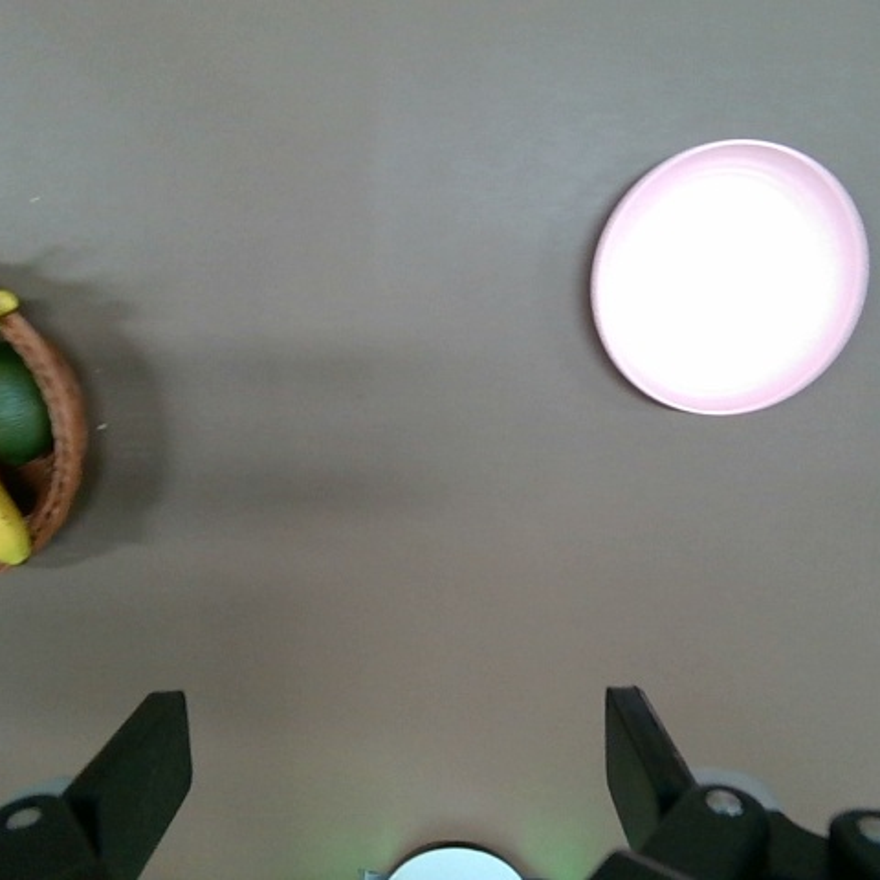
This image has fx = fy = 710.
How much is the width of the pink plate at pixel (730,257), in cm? The width of the pink plate at pixel (730,257) is 20.0cm.
